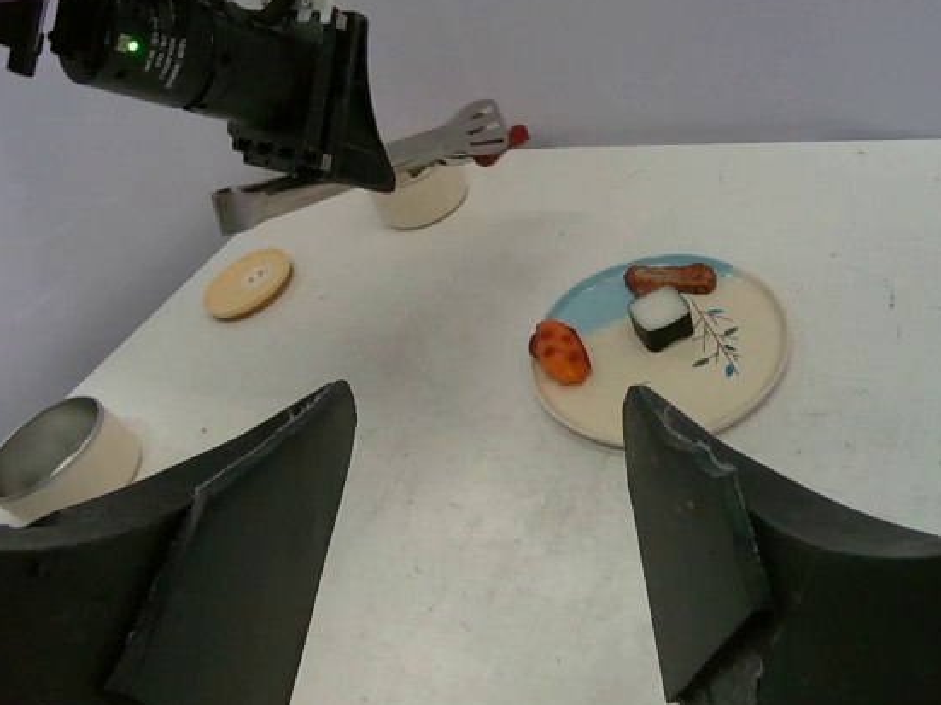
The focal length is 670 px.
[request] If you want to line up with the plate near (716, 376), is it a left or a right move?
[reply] Right.
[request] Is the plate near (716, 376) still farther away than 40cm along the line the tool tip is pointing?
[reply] No.
